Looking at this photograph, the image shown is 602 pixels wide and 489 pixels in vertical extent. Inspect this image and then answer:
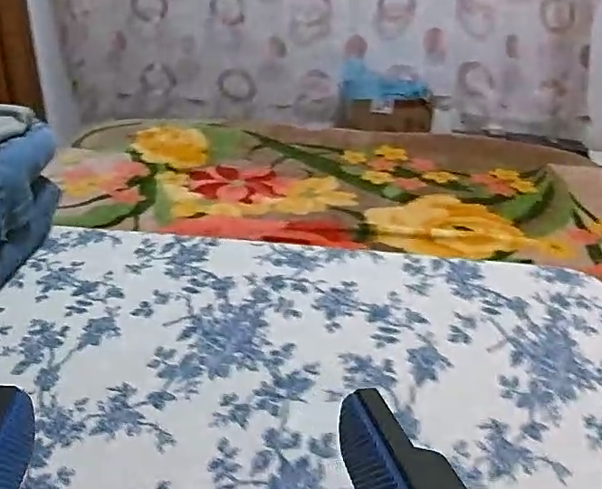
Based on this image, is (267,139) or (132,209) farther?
(267,139)

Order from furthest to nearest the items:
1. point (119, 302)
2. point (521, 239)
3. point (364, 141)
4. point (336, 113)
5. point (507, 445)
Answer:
1. point (336, 113)
2. point (364, 141)
3. point (521, 239)
4. point (119, 302)
5. point (507, 445)

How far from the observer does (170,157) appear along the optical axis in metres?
1.35

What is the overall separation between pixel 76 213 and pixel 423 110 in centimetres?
128.4

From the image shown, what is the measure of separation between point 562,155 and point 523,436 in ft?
4.47

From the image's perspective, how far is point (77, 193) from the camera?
115.9 centimetres

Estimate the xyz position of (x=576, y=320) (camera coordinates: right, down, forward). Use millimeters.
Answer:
(218, 56, 399)

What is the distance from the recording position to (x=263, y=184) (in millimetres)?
1268

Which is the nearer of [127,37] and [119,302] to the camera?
[119,302]

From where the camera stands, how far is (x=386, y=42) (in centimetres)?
202.4

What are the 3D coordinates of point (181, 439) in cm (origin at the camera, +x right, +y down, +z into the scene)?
(-6.5, 11.2, 30.1)

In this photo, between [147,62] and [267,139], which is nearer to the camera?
[267,139]

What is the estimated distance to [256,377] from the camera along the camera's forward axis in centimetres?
34.9

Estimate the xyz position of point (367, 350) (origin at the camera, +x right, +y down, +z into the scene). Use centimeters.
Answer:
(4.6, 7.0, 37.2)

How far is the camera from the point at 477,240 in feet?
3.40

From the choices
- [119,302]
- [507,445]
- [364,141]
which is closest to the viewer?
[507,445]

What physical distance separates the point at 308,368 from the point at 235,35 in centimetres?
196.4

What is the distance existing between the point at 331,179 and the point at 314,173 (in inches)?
2.16

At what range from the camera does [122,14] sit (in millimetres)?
2099

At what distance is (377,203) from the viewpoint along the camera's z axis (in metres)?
1.19

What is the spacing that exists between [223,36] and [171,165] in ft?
3.28

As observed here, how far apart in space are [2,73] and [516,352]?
1378 mm

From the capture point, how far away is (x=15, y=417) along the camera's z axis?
3.74 inches
